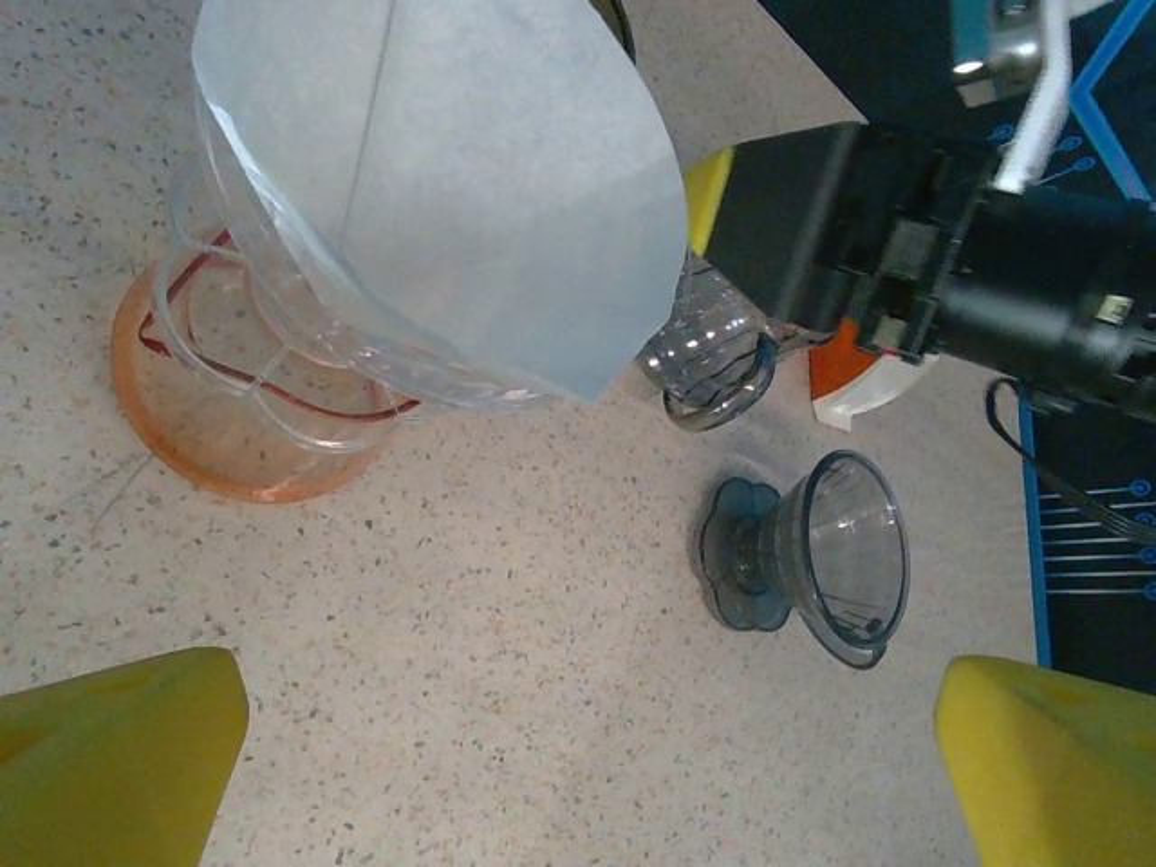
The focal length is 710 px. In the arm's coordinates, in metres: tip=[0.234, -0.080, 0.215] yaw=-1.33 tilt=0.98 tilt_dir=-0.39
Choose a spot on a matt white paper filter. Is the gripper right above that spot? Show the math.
Matt white paper filter: at (454, 181)
Spot straight below the gripper: (201, 644)
Offset right in the image ~ -0.006 m, ignoring height (the point only appears right of the landing spot because of the viewpoint)
Offset up in the image ~ 0.094 m
Image right, in the arm's axes = (cos(yaw), sin(yaw)) = (cos(-1.33), sin(-1.33)) = (0.238, -0.971)
Image up, in the arm's axes = (-sin(yaw), cos(yaw)) = (0.971, 0.238)
Move = offset right * image right + offset up * image up = -0.006 * (0.238, -0.971) + 0.094 * (0.971, 0.238) = (0.090, 0.028) m
Target = tip + move = (0.234, -0.080) + (0.090, 0.028) = (0.324, -0.052) m
Distance to move = sqrt(0.090**2 + 0.028**2) = 0.094 m
Lined up (within 0.02 m)? 0.094 >= 0.02, so no
